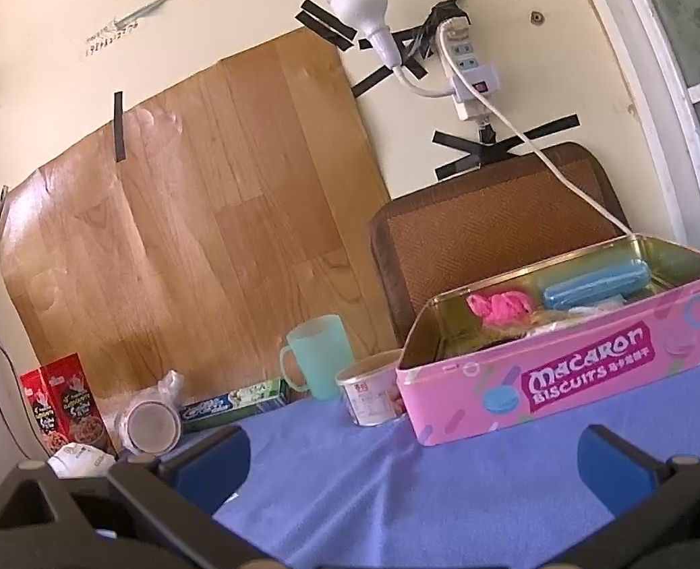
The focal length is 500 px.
> Which is the more faraway one, the surface at [447, 18] or the surface at [253, 209]?
surface at [253, 209]
> Along the viewing direction, how far away is the surface at [419, 443] in millimetres? Digits only.
398
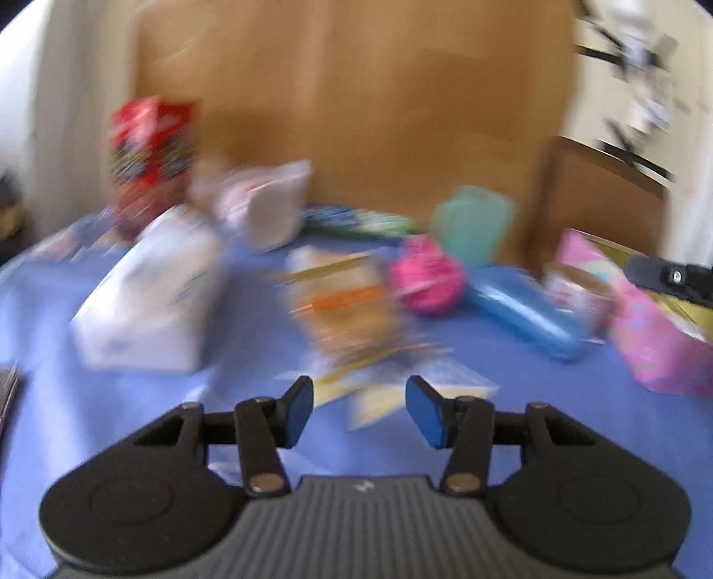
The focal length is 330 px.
> Which is the more faraway one, the surface at [301, 501] or the surface at [528, 205]?
surface at [528, 205]
> Along the viewing direction, how far away is the surface at [558, 97] in millimetres? Digits only.
377
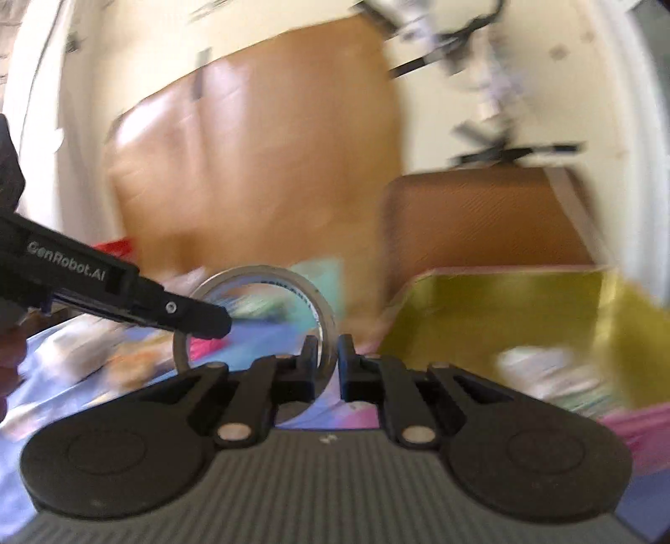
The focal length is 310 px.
> Which is the more faraway one, the surface at [367, 89] or the surface at [243, 214]?
surface at [243, 214]
> Along the viewing direction, how far away is the surface at [332, 179] in millimetres? Digits only.
519
